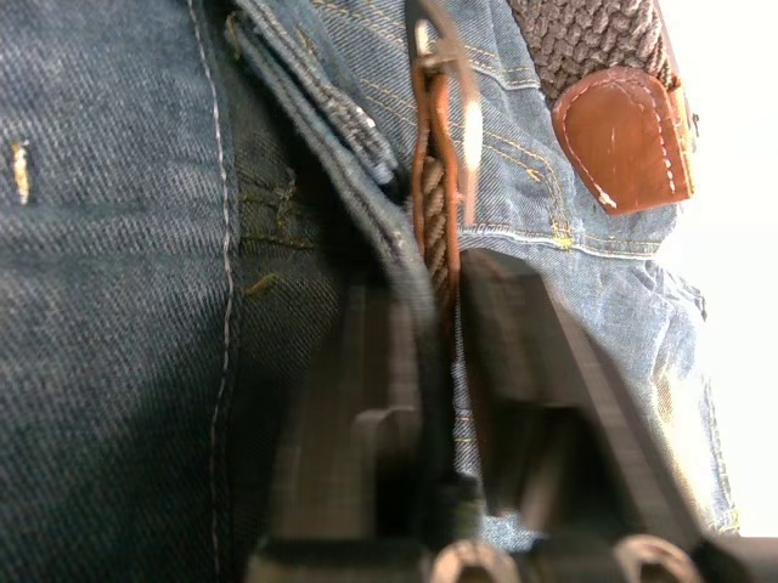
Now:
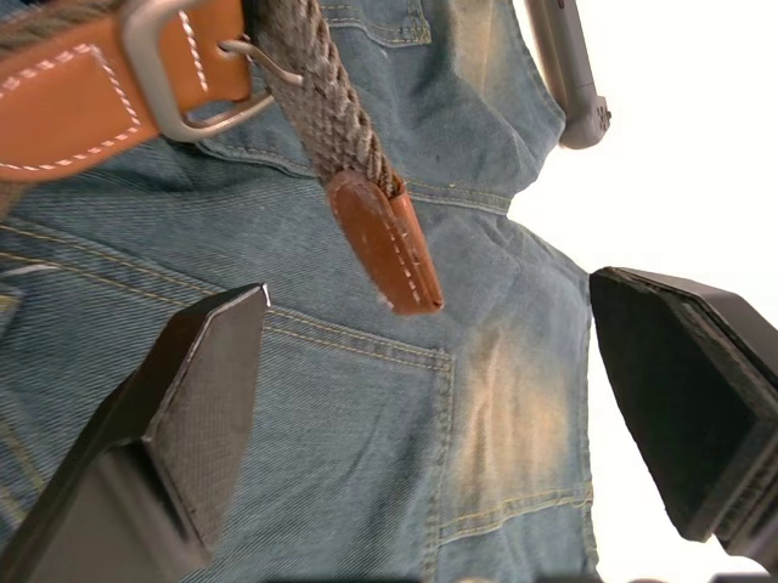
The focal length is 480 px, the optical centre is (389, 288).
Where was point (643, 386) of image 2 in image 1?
on the gripper
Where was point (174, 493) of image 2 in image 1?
on the gripper
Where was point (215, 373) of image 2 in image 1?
on the gripper
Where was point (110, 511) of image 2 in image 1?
on the gripper
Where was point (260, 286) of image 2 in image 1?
on the gripper
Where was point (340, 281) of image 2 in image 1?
hidden
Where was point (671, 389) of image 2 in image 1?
on the gripper
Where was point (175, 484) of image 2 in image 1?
on the gripper
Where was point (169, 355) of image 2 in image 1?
on the gripper
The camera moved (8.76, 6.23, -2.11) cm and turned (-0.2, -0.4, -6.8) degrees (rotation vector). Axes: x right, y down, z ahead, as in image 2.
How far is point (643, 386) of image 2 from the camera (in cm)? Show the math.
Match in image 1: it moves with the camera, so can't triangulate
Depth by eye ≈ 7.9 cm
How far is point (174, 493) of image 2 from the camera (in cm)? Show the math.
Match in image 1: it moves with the camera, so can't triangulate
Depth by eye ≈ 6.3 cm
